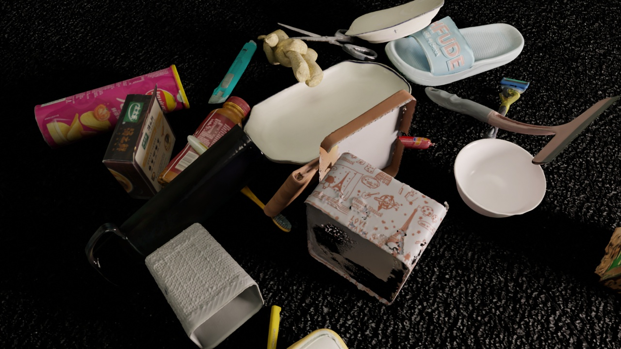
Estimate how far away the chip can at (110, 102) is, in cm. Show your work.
Opposite edges: (39, 128), (182, 86)
Actual span across the view ~ 22.9 cm
Span in pixels = sqrt((182 - 39)**2 + (128 - 86)**2) = 149 px
Focal length ~ 450 px
Distance from the camera = focal length * actual span / span in pixels = 450 * 22.9 / 149 = 69.2 cm
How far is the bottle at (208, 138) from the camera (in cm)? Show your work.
Opposite edges: (157, 180), (248, 104)
Actual span across the view ~ 17.3 cm
Span in pixels = sqrt((248 - 157)**2 + (180 - 104)**2) = 119 px
Distance from the camera = focal length * actual span / span in pixels = 450 * 17.3 / 119 = 65.4 cm
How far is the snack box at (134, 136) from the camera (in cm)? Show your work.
Opposite edges: (157, 87), (125, 190)
Actual span across the view ~ 14.9 cm
Span in pixels = sqrt((157 - 125)**2 + (190 - 87)**2) = 108 px
Distance from the camera = focal length * actual span / span in pixels = 450 * 14.9 / 108 = 62.1 cm
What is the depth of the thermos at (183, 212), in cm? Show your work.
Opposite edges: (98, 272), (260, 151)
Actual span across the view ~ 25.2 cm
Span in pixels = sqrt((260 - 98)**2 + (272 - 151)**2) = 202 px
Distance from the camera = focal length * actual span / span in pixels = 450 * 25.2 / 202 = 56.1 cm
